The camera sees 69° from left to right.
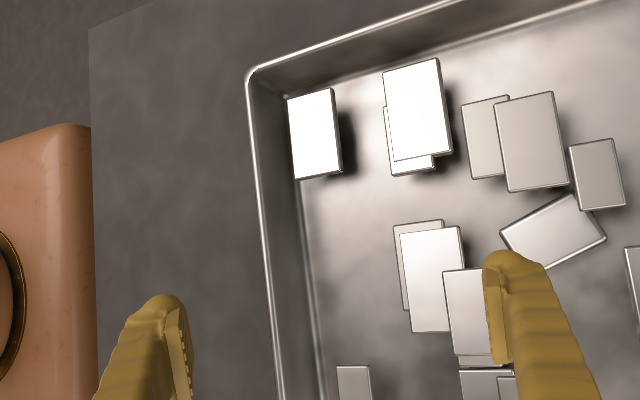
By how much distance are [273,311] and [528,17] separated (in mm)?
272

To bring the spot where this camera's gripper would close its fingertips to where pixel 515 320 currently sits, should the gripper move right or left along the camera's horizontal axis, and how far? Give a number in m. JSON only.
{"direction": "right", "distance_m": 0.058}

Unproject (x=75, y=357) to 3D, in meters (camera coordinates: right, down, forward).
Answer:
(-0.279, 0.180, 0.527)

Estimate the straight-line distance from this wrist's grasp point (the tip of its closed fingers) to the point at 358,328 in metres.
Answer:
0.14

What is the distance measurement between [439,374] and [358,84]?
0.23 meters

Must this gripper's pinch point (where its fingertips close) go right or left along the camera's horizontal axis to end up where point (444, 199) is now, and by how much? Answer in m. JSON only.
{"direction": "right", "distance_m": 0.083}

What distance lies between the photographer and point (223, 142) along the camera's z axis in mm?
434

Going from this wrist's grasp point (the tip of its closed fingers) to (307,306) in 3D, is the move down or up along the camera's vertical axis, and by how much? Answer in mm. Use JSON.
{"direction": "down", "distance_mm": 31}

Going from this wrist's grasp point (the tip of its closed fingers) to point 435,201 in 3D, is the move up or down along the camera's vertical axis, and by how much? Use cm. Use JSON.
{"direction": "up", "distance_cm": 5.4}

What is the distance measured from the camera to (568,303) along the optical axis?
0.30 metres

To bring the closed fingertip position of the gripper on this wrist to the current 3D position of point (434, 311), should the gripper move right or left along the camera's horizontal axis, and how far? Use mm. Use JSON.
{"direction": "right", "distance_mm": 68}

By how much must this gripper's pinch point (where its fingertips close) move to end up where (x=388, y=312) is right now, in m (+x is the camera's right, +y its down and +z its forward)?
(0.044, 0.030, 0.120)

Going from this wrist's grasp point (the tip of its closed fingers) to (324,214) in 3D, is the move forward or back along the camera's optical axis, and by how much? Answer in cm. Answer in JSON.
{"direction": "forward", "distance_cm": 14.9}

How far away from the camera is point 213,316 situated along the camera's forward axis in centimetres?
42.1

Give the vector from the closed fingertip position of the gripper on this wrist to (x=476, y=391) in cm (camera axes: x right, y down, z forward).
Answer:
(9.1, 6.5, 6.3)

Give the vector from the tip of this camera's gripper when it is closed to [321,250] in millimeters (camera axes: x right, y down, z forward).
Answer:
(-6, -14, 148)

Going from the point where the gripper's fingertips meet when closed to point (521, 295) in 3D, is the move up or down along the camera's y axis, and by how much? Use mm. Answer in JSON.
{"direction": "up", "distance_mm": 19}

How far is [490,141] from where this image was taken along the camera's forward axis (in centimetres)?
30.0

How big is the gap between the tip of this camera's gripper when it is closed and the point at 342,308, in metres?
0.14

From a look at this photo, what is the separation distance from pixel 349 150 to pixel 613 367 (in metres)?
0.23
